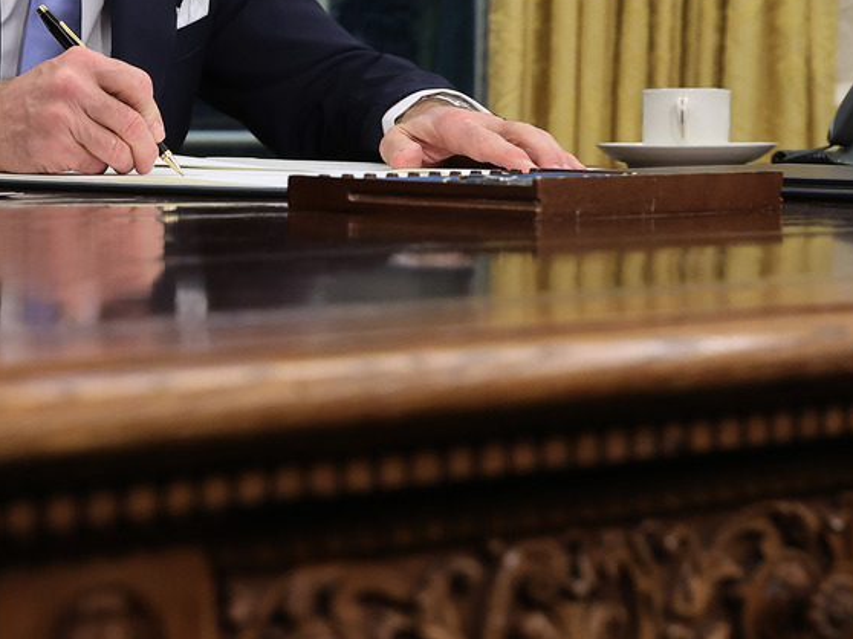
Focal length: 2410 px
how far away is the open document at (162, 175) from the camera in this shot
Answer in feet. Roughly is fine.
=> 6
